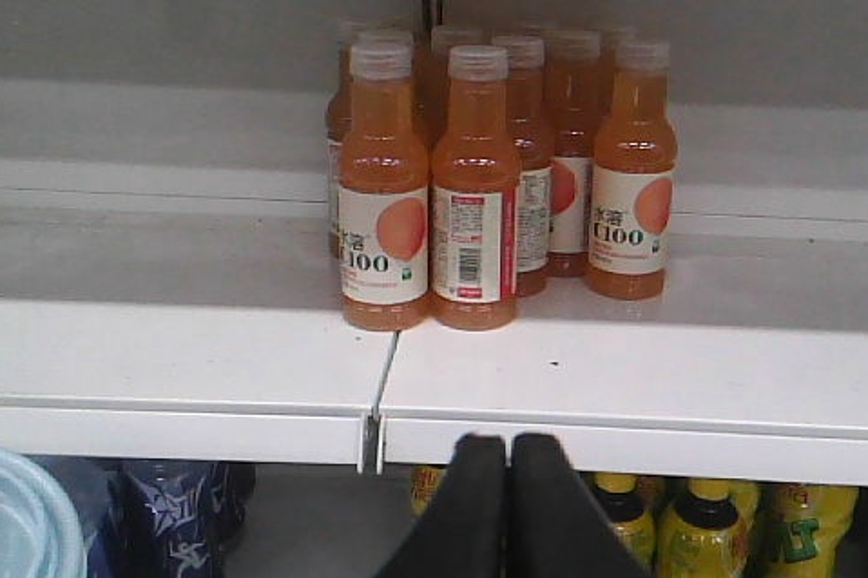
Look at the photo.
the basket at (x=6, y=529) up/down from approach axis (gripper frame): 13.1 centimeters down
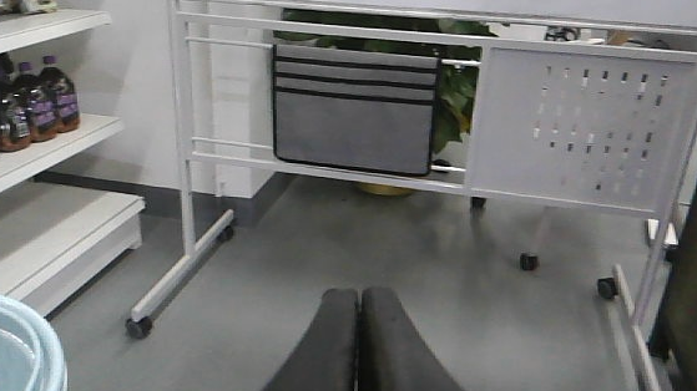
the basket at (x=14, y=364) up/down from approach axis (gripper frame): 15.5 centimeters down
